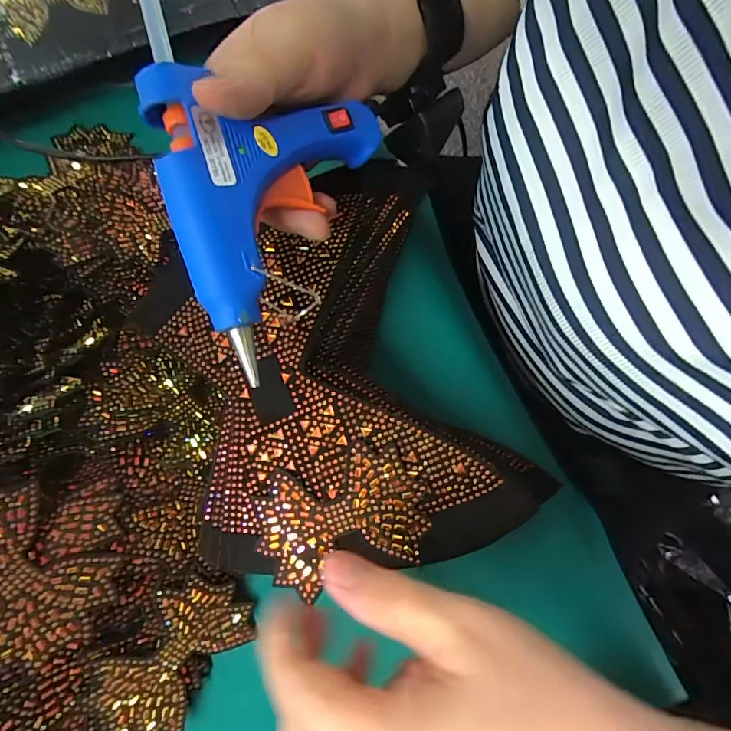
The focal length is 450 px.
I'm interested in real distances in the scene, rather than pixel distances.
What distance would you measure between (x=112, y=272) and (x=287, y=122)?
146mm

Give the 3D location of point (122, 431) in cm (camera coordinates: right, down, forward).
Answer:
(-13.0, 3.6, 24.2)

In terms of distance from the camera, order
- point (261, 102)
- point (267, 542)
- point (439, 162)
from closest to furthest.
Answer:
point (261, 102) → point (267, 542) → point (439, 162)

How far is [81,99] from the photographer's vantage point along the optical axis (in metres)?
0.319

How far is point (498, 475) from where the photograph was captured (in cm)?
21.9

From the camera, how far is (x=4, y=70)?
30.1 centimetres

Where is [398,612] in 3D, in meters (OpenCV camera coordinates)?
(0.011, 0.085, 0.156)

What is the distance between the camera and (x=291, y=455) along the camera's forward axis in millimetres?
221

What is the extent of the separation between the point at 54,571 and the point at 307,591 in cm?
12.0

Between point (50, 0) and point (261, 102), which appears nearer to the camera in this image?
point (261, 102)

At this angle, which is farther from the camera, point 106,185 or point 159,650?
point 106,185

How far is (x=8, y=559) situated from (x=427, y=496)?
19.5 centimetres

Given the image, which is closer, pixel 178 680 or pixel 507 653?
pixel 507 653

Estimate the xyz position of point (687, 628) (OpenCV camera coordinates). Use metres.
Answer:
(0.476, 0.389, 0.667)

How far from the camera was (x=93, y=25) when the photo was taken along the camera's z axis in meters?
0.309

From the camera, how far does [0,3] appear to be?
31.2 centimetres

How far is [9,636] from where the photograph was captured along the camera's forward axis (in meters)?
0.199

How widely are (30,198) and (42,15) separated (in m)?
0.137

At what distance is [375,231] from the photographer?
0.831 feet

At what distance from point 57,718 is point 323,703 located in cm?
16.9

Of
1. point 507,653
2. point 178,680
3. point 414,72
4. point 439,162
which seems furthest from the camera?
point 439,162

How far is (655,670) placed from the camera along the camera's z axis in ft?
0.855

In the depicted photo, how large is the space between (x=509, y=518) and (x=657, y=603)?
0.679m
